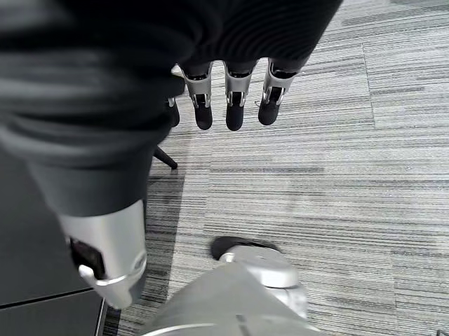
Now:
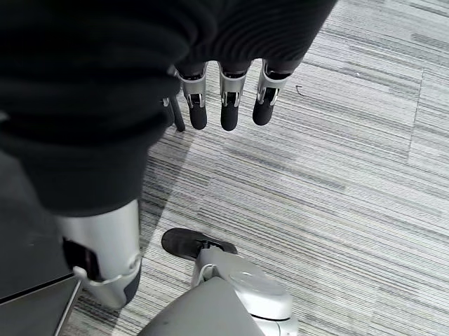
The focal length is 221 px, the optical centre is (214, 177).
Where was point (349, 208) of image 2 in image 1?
[333, 185]
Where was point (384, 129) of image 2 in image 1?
[343, 107]
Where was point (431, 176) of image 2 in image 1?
[404, 130]
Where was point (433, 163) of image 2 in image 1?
[403, 118]
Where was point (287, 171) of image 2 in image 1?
[267, 171]
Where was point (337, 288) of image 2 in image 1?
[348, 263]
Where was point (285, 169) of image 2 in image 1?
[266, 170]
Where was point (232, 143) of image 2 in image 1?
[216, 164]
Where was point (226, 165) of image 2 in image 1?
[216, 183]
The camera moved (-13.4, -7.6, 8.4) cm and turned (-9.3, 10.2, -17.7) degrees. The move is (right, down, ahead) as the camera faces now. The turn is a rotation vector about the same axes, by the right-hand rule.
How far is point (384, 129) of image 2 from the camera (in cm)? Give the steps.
Same point in image 1: (343, 107)
Lens distortion: small
Corrected for the turn = (343, 107) rotated by (9.3, -10.2, 17.7) degrees = (319, 110)
Disparity in x = 319 - 384 = -65 px
Pixels from centre = 319 - 214 = 105 px
Depth = (focal length · move right - pixels from centre · move ahead) / disparity = (221 · (-13.4) - 105 · 8.4) / (-65) = (-2961.4 - 882) / (-65) = -3843.4 / (-65) = 59.1 cm
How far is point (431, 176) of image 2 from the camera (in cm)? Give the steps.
Same point in image 1: (404, 130)
Lens distortion: small
Corrected for the turn = (404, 130) rotated by (9.3, -10.2, 17.7) degrees = (358, 149)
Disparity in x = 358 - 431 = -73 px
Pixels from centre = 358 - 214 = 144 px
Depth = (focal length · move right - pixels from centre · move ahead) / disparity = (221 · (-13.4) - 144 · 8.4) / (-73) = (-2961.4 - 1209.6) / (-73) = -4171 / (-73) = 57.1 cm
